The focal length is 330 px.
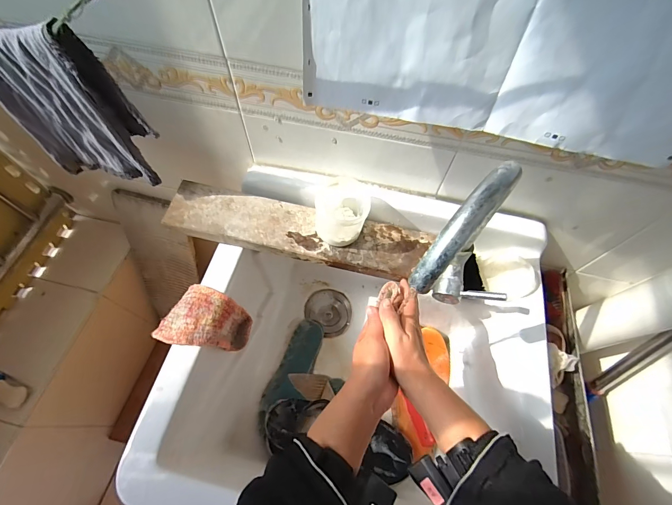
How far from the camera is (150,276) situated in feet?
3.266

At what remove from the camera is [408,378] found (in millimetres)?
373

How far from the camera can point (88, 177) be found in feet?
3.244

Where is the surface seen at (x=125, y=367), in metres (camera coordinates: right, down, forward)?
(-0.678, 0.372, 1.050)

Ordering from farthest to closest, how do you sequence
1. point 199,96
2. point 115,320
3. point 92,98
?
1. point 115,320
2. point 199,96
3. point 92,98

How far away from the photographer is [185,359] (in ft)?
1.604

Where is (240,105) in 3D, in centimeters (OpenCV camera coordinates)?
(-14.4, -22.2, 49.4)

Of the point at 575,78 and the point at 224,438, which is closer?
the point at 575,78

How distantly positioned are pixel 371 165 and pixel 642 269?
1.936ft

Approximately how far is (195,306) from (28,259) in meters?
0.700

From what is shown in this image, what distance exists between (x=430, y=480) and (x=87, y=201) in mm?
1159

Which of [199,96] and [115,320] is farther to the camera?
[115,320]

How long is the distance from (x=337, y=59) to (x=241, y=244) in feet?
1.107

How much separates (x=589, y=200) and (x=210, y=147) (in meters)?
0.776

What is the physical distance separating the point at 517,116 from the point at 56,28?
49.9cm

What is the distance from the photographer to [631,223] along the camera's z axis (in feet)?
2.022

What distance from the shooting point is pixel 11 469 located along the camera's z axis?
0.747 meters

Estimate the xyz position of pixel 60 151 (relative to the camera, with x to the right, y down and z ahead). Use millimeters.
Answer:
(-455, -166, 536)

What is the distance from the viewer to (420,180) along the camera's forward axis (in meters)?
0.548

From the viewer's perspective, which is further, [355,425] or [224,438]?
[224,438]

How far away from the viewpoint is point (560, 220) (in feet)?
2.527

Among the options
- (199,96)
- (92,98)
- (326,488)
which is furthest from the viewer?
(199,96)

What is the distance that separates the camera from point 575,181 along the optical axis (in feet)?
2.294
